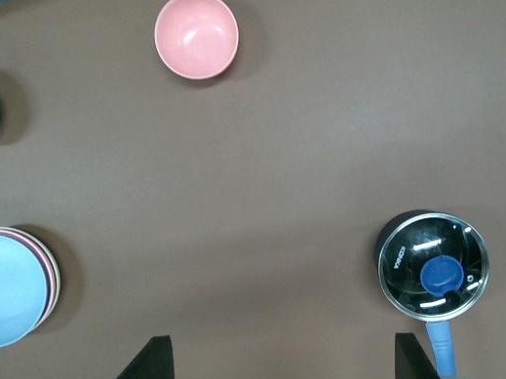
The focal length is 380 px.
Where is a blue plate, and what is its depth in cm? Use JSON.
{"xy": [12, 289], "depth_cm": 66.4}
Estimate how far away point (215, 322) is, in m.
0.70
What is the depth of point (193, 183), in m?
0.68
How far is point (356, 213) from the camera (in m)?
0.67
